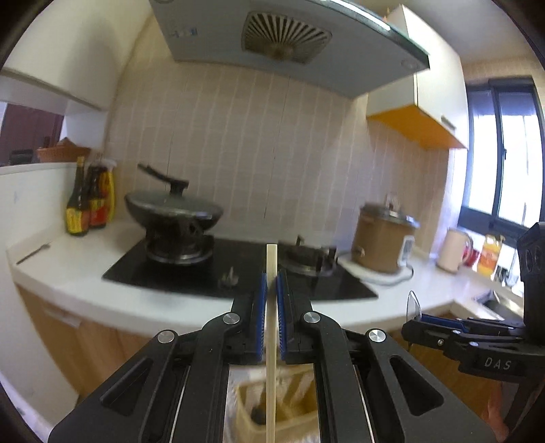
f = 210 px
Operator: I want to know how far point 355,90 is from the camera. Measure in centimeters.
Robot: 77.9 centimeters.
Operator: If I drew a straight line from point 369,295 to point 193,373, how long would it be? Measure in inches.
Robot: 23.3 inches.
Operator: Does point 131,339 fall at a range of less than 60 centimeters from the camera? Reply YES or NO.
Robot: YES.
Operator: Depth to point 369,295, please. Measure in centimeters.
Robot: 53.4 centimeters.
